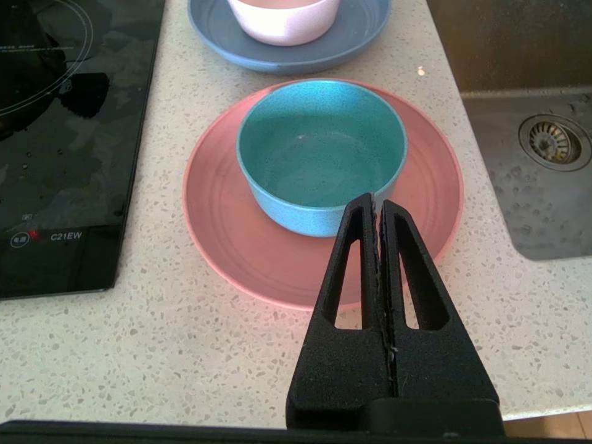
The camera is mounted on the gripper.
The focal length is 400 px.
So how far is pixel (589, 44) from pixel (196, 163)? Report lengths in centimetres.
65.4
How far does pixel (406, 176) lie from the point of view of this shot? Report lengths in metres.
0.304
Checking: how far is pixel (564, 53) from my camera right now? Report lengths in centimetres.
60.6
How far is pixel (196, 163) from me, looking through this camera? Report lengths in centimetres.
30.9
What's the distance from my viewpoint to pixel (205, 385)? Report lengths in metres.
0.257
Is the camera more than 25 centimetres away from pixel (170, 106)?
Yes.
